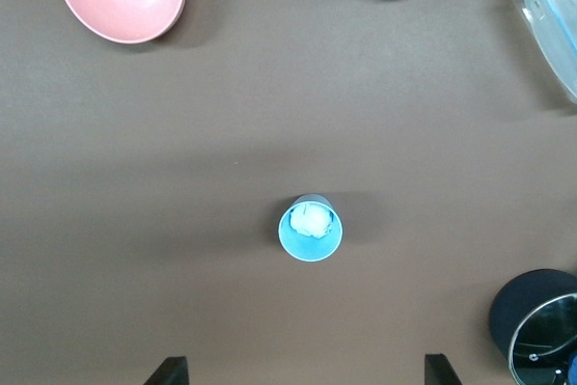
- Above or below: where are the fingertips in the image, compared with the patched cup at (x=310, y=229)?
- Below.
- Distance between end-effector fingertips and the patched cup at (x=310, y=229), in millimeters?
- ~376 mm.
